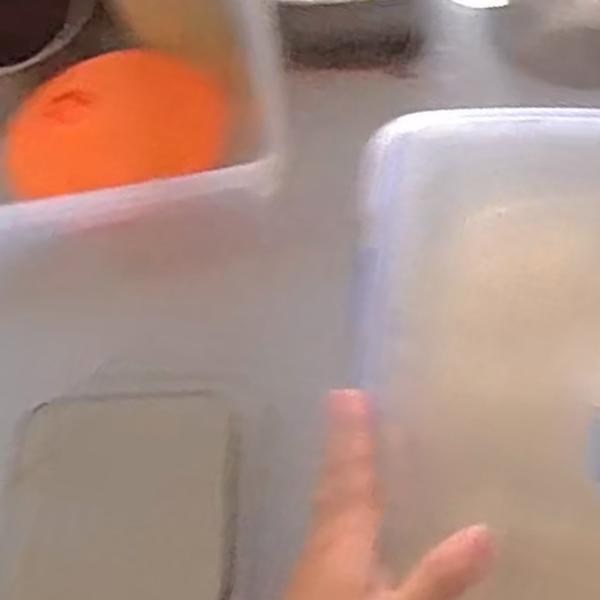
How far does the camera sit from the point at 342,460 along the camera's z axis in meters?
0.403

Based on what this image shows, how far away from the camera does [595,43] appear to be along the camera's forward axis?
64.7cm

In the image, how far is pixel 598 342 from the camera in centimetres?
43.7

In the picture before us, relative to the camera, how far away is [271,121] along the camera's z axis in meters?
0.502

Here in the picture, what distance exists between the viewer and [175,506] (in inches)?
20.98

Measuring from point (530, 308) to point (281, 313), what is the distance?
145mm

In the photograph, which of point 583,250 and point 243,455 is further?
point 243,455

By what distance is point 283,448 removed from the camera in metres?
0.502

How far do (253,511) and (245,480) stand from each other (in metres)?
0.017

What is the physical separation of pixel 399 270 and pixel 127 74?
24.2 cm

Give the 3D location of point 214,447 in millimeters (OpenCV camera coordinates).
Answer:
(-47, 83, 540)

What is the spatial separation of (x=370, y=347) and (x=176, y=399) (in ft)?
0.497

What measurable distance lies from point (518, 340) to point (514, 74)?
304 mm

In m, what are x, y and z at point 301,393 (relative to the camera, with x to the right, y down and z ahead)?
(0.003, 0.050, 0.505)

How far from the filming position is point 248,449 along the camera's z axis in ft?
1.666

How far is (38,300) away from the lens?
0.539 meters

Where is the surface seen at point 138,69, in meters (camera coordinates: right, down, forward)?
(-0.102, -0.149, 0.576)

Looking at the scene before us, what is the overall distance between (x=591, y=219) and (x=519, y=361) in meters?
0.090

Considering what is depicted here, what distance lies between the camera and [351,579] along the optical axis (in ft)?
1.168
